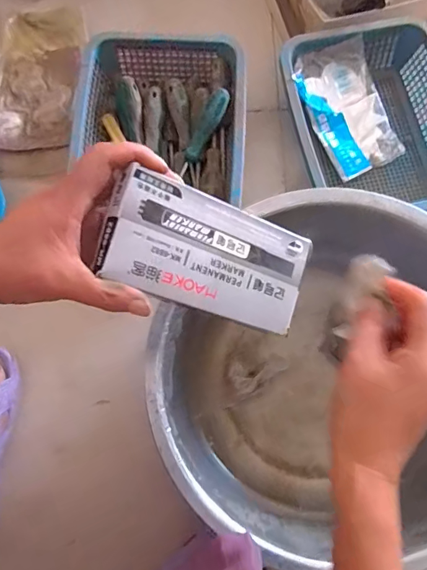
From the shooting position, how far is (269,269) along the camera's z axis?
0.332m

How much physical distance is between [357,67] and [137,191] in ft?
1.690

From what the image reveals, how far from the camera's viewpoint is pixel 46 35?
2.335 ft

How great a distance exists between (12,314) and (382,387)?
1.675ft

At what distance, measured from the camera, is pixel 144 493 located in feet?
1.749

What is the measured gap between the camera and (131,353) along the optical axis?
0.588m

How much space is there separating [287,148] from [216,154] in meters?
0.138

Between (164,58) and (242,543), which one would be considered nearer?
(242,543)

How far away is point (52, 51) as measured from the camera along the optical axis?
2.323 ft

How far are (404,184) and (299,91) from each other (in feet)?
0.657

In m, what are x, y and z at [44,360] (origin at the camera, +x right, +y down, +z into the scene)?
(-0.224, 0.102, 0.597)

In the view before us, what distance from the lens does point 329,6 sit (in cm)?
66.4

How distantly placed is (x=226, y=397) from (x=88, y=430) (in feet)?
0.598

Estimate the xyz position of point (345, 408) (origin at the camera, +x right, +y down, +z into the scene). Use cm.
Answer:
(8.1, 7.6, 26.6)

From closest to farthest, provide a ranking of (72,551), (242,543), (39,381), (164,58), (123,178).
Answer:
(123,178) < (242,543) < (72,551) < (39,381) < (164,58)

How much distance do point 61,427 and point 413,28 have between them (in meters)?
0.722

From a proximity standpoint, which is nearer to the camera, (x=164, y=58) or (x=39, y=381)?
(x=39, y=381)

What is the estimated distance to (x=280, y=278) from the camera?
33.7cm

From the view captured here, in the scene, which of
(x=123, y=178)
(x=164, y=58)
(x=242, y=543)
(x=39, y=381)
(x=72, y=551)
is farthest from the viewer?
(x=164, y=58)

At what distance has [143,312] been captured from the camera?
0.290 metres

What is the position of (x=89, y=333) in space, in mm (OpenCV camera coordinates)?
(-166, 67, 603)

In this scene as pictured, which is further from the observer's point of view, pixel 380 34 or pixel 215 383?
pixel 380 34

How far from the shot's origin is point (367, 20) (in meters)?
0.634
